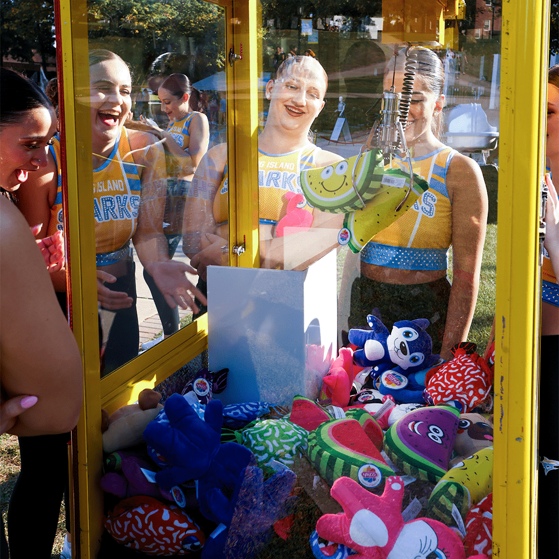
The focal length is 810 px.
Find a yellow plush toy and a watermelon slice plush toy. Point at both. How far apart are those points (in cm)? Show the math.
Yellow plush toy: at (462, 486), depth ≈ 164.4 cm
Watermelon slice plush toy: at (347, 454), depth ≈ 173.5 cm
Difference across the image ≈ 23.2 cm
Depth difference = 173.5 − 164.4 = 9.1 cm
Distance = √(difference across the image² + depth difference²) = √(23.2² + 9.1²) = 24.9 cm
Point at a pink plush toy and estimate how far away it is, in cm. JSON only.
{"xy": [340, 378], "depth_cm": 190.9}
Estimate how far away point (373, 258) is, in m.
1.835
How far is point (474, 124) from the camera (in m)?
1.624
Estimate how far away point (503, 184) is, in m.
1.513
